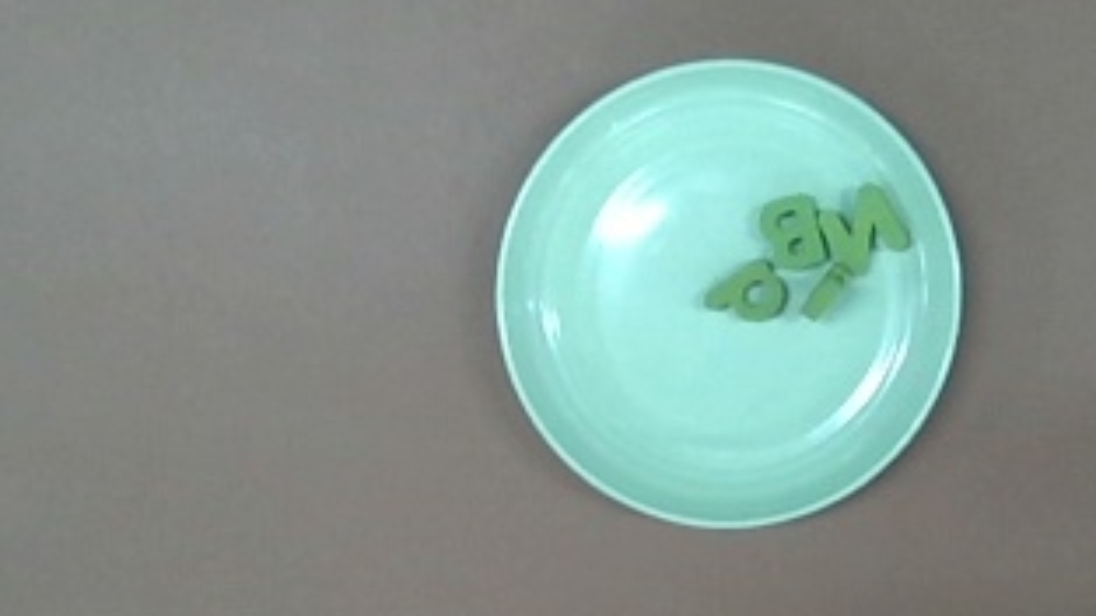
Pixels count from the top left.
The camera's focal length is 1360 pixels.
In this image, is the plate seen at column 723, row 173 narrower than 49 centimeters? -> yes
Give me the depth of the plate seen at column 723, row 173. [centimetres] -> 59.3
